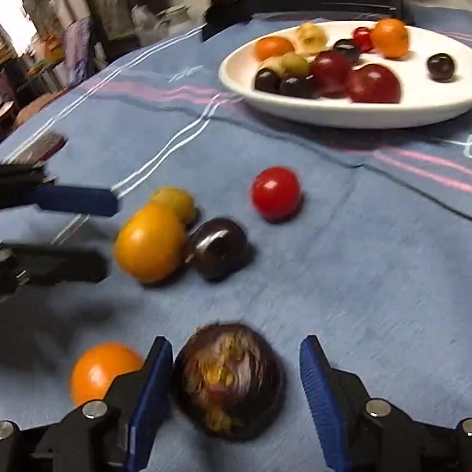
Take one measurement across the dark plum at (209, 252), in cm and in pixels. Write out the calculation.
Physical size ~ 3.2 cm
Edges: (188, 265), (245, 232)
Size in the image = sqrt((245 - 188)**2 + (265 - 232)**2) = 66 px
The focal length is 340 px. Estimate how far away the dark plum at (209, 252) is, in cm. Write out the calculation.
Distance = focal length * physical size / size in the image = 340 * 3.2 / 66 = 16.5 cm
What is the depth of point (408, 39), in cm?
26.3
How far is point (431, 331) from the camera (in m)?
0.123
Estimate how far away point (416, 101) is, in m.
0.224
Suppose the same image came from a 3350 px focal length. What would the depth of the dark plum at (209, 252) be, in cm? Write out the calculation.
Distance = focal length * physical size / size in the image = 3350 * 3.2 / 66 = 162.4 cm
